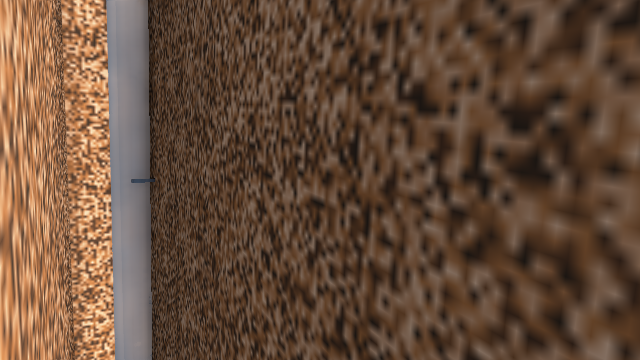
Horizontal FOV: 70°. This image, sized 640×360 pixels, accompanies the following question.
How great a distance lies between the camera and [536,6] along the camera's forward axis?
0.140 meters

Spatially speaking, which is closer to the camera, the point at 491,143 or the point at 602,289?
the point at 602,289

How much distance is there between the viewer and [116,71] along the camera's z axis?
83.7 centimetres

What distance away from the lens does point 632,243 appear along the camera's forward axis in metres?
0.118

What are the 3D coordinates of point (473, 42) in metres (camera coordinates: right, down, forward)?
(0.054, -0.049, 0.162)

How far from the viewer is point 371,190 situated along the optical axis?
22.1cm

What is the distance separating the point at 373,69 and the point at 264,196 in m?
0.162

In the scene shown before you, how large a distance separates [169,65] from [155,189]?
10.14 inches

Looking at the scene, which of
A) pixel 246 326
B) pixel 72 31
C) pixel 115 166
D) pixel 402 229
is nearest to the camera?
pixel 402 229

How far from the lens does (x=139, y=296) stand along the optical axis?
0.918 m

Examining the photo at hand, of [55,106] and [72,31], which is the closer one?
[55,106]

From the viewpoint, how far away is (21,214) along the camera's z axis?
134mm

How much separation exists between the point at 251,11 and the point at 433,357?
0.287 metres

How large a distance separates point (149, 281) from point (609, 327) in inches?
36.13

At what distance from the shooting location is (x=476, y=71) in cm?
16.1

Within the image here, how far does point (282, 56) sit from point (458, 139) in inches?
6.85

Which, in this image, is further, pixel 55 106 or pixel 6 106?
pixel 55 106

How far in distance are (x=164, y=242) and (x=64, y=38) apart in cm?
39.3

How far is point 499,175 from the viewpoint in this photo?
0.505 feet

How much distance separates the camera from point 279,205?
0.323 meters

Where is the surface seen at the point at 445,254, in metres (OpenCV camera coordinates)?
(0.049, 0.029, 0.178)

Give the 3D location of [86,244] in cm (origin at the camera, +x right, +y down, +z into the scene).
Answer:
(-43.6, 12.1, 85.8)

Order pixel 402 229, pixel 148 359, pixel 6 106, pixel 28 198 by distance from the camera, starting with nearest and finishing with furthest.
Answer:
pixel 6 106 → pixel 28 198 → pixel 402 229 → pixel 148 359
